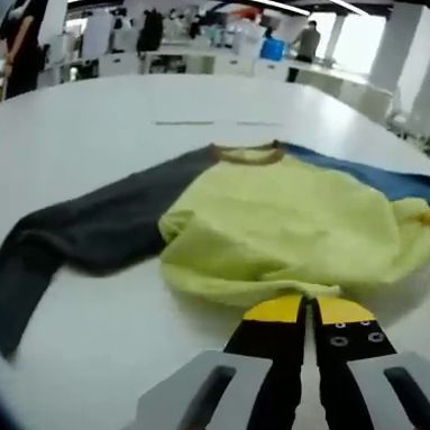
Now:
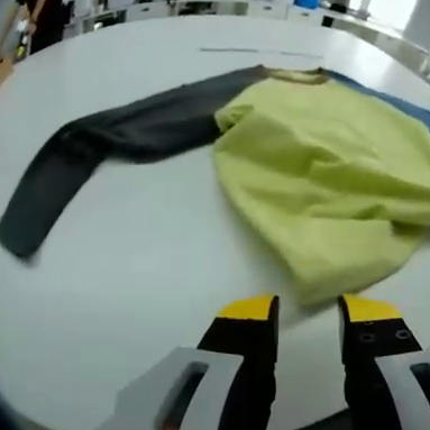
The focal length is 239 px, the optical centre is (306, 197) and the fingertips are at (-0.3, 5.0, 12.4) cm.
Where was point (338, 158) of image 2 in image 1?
[287, 265]
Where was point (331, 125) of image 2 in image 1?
[281, 219]
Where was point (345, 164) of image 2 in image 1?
[295, 270]
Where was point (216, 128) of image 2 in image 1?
[160, 237]
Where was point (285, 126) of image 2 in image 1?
[227, 236]
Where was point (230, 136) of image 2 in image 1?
[174, 250]
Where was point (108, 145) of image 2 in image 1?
[60, 253]
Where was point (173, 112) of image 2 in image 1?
[120, 214]
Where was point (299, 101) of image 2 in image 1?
[248, 193]
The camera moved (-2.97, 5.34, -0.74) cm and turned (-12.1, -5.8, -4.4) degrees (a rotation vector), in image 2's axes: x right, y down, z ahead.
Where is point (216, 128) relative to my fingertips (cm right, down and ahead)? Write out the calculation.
Same point in image 1: (160, 237)
Lens distortion: too large to triangulate
Depth by eye ≈ 22.2 cm
Right of the camera ≈ -9.2 cm
Down from the camera ≈ -6.9 cm
Offset = (right, down, depth) − fingertips = (-9.2, -6.9, 22.2) − (-0.3, 5.0, 12.4) = (-8.9, -11.9, 9.8) cm
Would closing now pinch that exact spot? no
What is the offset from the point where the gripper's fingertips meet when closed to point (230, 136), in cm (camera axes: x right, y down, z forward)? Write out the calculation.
Same point in image 1: (174, 250)
Lens distortion: too large to triangulate
Depth by eye ≈ 21.0 cm
Right of the camera ≈ -7.1 cm
Down from the camera ≈ -5.7 cm
Offset = (right, down, depth) − fingertips = (-7.1, -5.7, 21.0) − (-0.3, 5.0, 12.4) = (-6.8, -10.7, 8.6) cm
Would closing now pinch that exact spot? no
